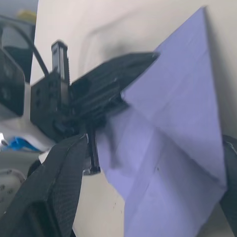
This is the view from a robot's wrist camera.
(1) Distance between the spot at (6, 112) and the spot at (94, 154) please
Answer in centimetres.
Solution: Roughly 7.0 cm.
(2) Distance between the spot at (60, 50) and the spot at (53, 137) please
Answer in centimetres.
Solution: Roughly 7.8 cm.
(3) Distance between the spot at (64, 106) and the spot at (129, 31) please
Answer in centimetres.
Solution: Roughly 9.6 cm.
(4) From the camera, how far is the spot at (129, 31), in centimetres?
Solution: Close to 18.6 cm.
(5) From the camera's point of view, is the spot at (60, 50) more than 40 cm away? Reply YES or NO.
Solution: NO.
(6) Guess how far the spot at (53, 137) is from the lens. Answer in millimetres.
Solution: The spot at (53, 137) sits about 169 mm away.
